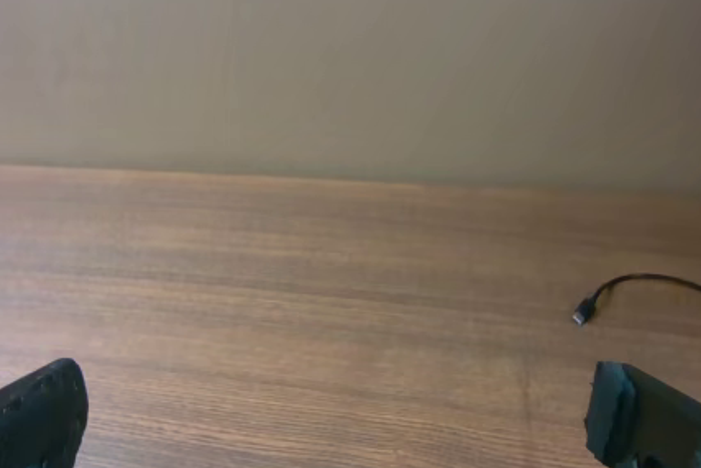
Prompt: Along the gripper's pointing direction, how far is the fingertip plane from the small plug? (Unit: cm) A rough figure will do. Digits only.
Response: 26

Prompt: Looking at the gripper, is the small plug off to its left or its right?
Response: right

